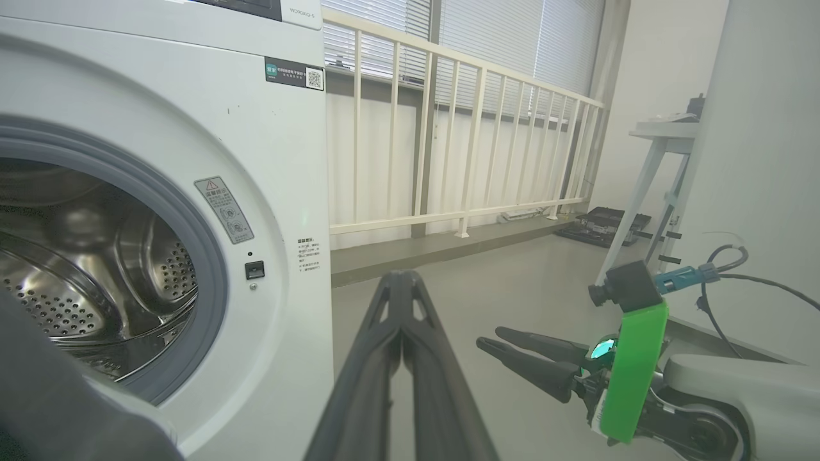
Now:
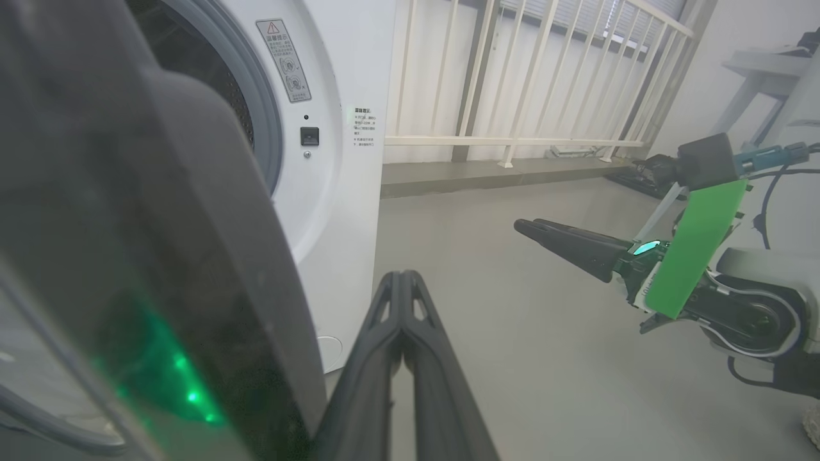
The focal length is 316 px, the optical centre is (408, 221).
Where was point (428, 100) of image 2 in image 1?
[381, 186]
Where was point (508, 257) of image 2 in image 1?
[477, 331]
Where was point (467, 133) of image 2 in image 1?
[422, 212]
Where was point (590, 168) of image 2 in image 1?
[539, 228]
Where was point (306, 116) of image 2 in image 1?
[250, 253]
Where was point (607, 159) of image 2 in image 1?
[553, 216]
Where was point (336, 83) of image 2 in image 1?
[277, 222]
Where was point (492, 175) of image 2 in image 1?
[451, 247]
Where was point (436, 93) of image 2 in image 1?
[388, 180]
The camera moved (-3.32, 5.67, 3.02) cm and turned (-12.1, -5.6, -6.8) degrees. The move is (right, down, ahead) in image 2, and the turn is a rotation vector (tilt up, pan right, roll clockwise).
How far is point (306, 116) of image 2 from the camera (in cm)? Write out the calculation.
Same point in image 1: (250, 253)
Lens distortion: small
Without the rotation = (250, 253) rotated by (12.1, 5.6, 6.8) degrees = (287, 170)
Shift in y = 170 - 116 = 54 px
Pixels from centre = 170 - 221 = -51 px
Depth = (focal length * move down - pixels from centre * move ahead) / shift = (316 * 5.67 - (-51) * 3.02) / 54 = (1791.72 - (-154.02)) / 54 = 1945.74 / 54 = 36.0 cm
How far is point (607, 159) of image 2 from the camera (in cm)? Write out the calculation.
Same point in image 1: (553, 216)
Lens distortion: small
Without the rotation = (553, 216) rotated by (12.1, 5.6, 6.8) degrees = (600, 167)
Shift in y = 167 - 159 = 8 px, too small to triangulate
Depth: about 193.7 cm
